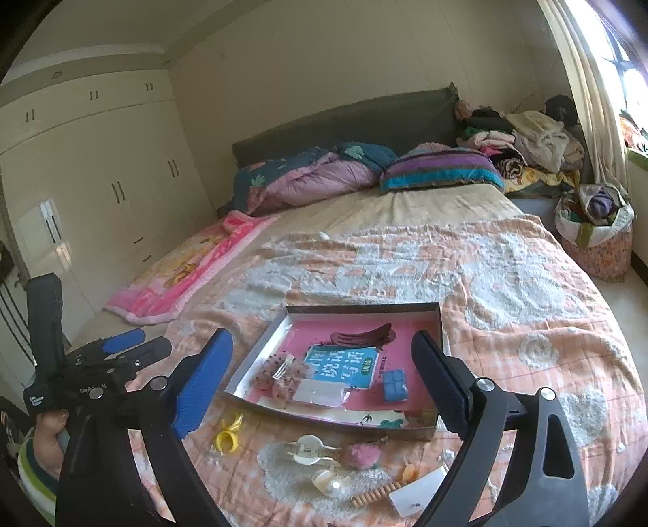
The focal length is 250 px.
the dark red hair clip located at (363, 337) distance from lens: 0.40 metres.
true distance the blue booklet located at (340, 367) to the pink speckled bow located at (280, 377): 0.10 metres.
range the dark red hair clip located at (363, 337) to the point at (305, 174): 1.19 metres.
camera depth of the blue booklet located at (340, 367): 0.37 metres.
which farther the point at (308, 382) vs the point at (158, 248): The point at (158, 248).
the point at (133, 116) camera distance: 1.73 metres.
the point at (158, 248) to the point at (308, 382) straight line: 2.53 metres.
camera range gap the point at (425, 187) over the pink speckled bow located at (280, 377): 0.76 metres.
